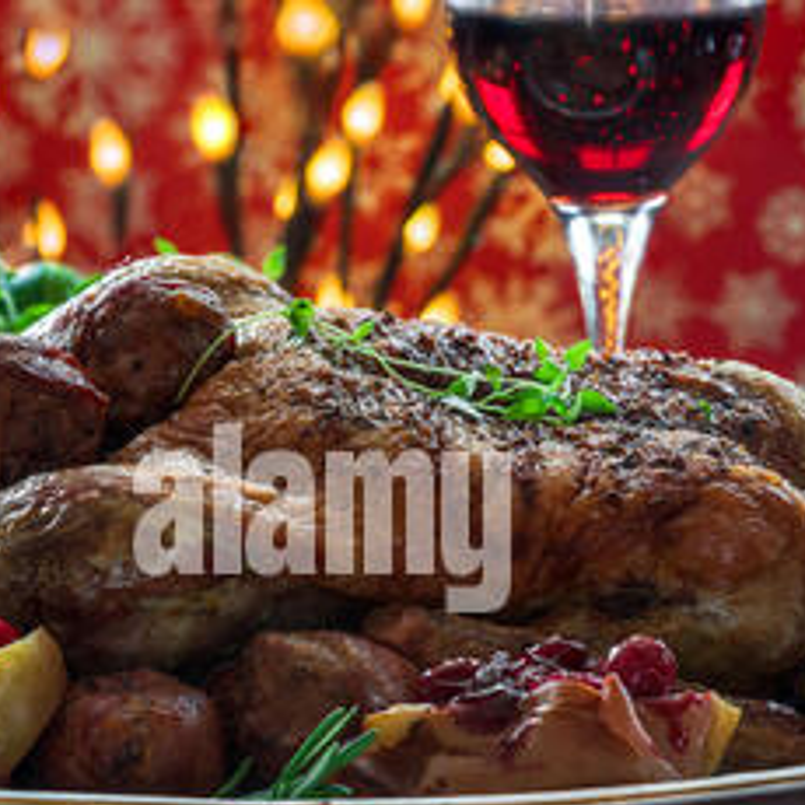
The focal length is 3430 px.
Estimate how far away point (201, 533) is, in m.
0.763
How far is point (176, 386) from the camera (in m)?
0.834
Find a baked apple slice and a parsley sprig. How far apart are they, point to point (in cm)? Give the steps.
Baked apple slice: pixel (547, 726), depth ~ 70.8 cm
Parsley sprig: pixel (446, 379), depth ~ 83.3 cm
Difference across the image ~ 8.0 cm
Depth difference = 83.3 - 70.8 = 12.5 cm
Distance = sqrt(difference across the image**2 + depth difference**2) = sqrt(8.0**2 + 12.5**2) = 14.8 cm
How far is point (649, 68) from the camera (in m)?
0.959
